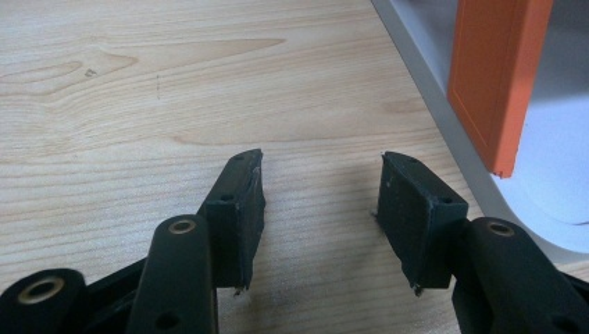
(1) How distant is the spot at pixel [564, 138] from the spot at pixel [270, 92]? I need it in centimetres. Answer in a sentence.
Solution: The straight-line distance between the spot at pixel [270, 92] and the spot at pixel [564, 138] is 12.3 centimetres.
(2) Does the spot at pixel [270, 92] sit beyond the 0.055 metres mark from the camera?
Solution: yep
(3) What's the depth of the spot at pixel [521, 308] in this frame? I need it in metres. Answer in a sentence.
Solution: The camera is separated from the spot at pixel [521, 308] by 0.048 metres.
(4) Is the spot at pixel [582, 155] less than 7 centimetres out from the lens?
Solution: nope
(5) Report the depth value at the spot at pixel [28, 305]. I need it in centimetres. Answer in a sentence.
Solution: The spot at pixel [28, 305] has a depth from the camera of 4.8 centimetres.
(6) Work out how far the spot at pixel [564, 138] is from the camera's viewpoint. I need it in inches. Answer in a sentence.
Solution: In this image, the depth of the spot at pixel [564, 138] is roughly 4.7 inches.
